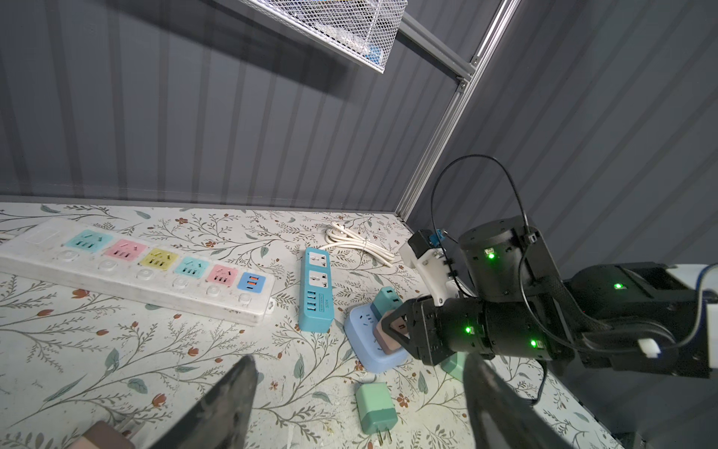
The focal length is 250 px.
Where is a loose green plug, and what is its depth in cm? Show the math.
Pixel: (376, 405)
Endpoints: (358, 411), (393, 403)
Size in the image = √((393 - 358)² + (411 - 403)²) = 36 px
Real size ≈ 4.6 cm
Depth = focal length · real size / size in the image = 250 · 4.6 / 36 = 31.9 cm
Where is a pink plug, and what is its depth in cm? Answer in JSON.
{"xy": [383, 338], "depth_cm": 37.9}
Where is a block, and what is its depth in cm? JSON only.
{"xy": [372, 358], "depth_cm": 36.8}
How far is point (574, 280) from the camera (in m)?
0.251
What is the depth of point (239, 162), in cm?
55.4
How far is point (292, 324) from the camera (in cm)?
39.1
